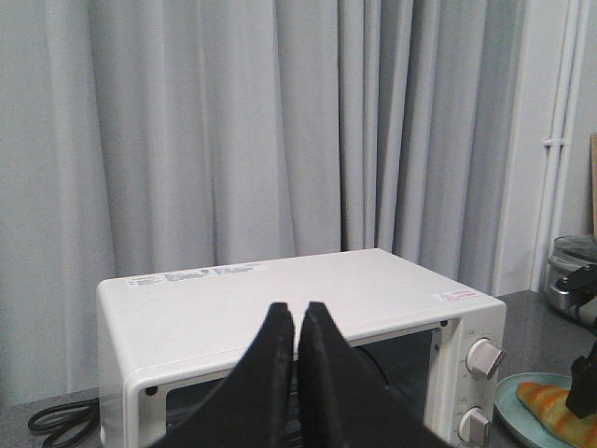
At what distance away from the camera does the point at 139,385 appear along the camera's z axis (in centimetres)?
29.6

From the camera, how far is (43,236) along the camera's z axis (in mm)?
603

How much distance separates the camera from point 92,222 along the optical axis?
1.949 feet

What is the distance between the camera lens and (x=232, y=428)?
0.207 feet

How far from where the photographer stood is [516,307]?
3.124 feet

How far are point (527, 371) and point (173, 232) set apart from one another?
570 mm

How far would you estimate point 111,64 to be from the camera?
0.603 meters

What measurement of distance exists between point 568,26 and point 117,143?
0.939 meters

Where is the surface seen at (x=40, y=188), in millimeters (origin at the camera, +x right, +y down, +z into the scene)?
(-331, -22, 594)

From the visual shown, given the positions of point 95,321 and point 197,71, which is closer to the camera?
point 95,321

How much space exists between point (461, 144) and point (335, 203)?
302 mm

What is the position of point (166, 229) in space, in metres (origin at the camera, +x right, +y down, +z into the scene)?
(-0.188, 0.034, 0.654)

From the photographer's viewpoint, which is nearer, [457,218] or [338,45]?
[338,45]

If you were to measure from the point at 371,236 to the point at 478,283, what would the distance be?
344 millimetres

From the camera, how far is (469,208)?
3.254 feet

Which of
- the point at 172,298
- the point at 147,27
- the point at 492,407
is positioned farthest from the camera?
the point at 147,27

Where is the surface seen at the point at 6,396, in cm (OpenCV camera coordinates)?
(-38.4, 25.0, 60.8)

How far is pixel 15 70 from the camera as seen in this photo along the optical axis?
561 mm

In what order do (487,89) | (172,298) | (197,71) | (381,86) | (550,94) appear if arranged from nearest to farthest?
(172,298), (197,71), (381,86), (487,89), (550,94)

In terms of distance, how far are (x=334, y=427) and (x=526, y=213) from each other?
112.0 cm

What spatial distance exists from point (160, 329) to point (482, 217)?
819mm

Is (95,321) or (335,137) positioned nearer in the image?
(95,321)

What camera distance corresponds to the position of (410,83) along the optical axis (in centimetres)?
85.5
